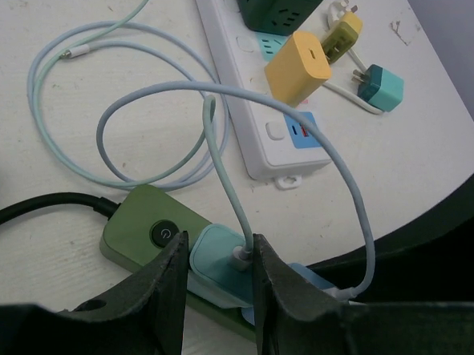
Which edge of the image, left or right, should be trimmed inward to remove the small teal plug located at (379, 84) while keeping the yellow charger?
Right.
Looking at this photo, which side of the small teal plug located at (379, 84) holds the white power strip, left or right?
Left.
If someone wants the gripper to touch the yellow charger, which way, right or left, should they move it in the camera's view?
Right.
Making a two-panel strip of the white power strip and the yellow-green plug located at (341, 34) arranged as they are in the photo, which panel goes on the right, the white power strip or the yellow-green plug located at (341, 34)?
The yellow-green plug.
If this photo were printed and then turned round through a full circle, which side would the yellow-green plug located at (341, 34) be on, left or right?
Right.
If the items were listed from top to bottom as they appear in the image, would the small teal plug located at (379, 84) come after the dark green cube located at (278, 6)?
Yes.
